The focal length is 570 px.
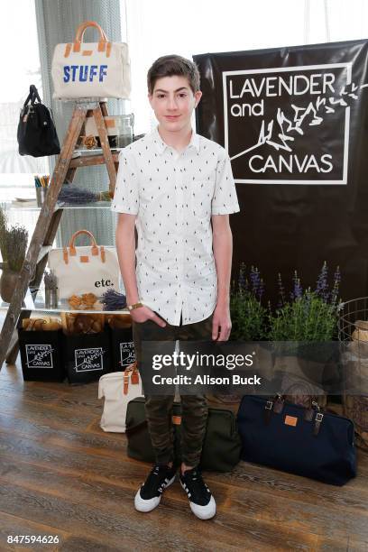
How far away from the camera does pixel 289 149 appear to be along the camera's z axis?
2789 mm

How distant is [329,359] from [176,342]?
40.7 inches

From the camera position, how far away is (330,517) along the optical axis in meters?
2.05

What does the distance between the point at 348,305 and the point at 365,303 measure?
8 centimetres

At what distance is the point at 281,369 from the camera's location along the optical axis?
8.84 ft

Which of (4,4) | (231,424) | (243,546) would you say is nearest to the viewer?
(243,546)

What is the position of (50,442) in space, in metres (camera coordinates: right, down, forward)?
(-0.60, 0.75, 2.57)

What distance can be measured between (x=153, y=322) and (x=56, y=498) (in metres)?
0.85

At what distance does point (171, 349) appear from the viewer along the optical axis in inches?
78.9

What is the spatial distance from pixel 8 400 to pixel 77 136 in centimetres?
141

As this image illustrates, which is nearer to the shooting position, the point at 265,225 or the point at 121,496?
the point at 121,496

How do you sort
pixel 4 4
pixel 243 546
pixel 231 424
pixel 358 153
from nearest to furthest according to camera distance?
pixel 243 546 → pixel 231 424 → pixel 358 153 → pixel 4 4

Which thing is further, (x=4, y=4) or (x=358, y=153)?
(x=4, y=4)

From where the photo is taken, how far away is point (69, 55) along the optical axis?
8.59ft

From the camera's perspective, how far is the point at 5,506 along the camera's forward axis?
214cm

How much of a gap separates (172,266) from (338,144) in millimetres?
1289

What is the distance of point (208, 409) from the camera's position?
2312 millimetres

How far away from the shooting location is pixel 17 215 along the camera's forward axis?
4.32 metres

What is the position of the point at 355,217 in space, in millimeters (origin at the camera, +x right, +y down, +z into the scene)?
(832, -282, 2756)

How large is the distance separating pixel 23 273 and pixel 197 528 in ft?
5.10

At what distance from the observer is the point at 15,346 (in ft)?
11.2

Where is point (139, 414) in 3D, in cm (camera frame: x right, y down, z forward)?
(-18, 57, 235)
